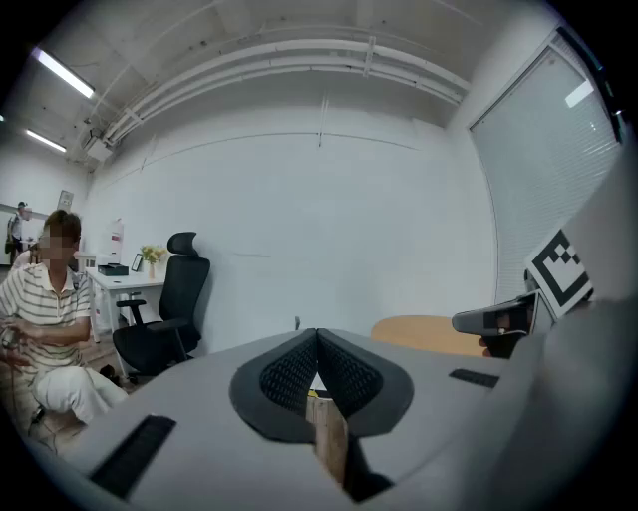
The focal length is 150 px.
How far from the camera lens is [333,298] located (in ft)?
3.17

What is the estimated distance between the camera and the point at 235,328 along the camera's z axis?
36.97 inches

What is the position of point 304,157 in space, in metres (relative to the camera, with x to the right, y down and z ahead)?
(-0.108, -0.779, 1.054)

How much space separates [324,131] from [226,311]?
64.94 inches

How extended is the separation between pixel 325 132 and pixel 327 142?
4.88 inches

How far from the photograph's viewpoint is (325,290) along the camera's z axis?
97.2cm

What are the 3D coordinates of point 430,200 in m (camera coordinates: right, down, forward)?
(0.923, -0.464, 1.033)

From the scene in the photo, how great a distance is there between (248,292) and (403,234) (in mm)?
1175

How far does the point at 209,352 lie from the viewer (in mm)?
915

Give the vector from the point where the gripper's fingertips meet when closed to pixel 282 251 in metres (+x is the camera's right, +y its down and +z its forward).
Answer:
(-0.248, -0.089, 0.882)

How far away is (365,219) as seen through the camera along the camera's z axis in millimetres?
1014

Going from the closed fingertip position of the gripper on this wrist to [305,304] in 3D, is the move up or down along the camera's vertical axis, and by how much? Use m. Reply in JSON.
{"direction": "down", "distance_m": 0.268}

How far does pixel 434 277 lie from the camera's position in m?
0.98

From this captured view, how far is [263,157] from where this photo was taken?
3.459 feet

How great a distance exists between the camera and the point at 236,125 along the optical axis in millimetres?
1091

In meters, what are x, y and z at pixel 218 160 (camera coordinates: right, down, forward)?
(-0.882, -0.853, 1.056)

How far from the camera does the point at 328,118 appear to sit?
1.10 meters

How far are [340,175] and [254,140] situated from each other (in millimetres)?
836

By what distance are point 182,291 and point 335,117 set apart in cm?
190.7

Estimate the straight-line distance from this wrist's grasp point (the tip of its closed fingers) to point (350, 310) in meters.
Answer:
0.93

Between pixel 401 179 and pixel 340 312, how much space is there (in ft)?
3.71

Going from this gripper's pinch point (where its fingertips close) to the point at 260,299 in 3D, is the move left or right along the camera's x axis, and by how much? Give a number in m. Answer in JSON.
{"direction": "left", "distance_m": 0.399}
